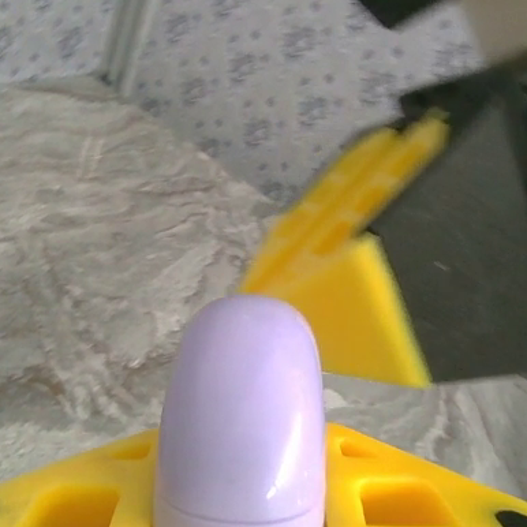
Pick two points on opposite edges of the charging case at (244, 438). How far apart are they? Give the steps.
Actual size ~ 1.9 cm
Edge pixels: (159, 438), (324, 438)
Apparent size = 324 - 159 = 165 px
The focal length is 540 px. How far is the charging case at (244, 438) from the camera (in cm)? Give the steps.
Distance from the camera = focal length * actual size / apparent size = 540 * 1.9 / 165 = 6.2 cm
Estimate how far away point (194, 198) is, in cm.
60.1
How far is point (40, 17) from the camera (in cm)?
66.2
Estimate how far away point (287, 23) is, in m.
0.668
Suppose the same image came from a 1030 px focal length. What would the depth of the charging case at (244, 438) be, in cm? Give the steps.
Distance from the camera = focal length * actual size / apparent size = 1030 * 1.9 / 165 = 11.9 cm
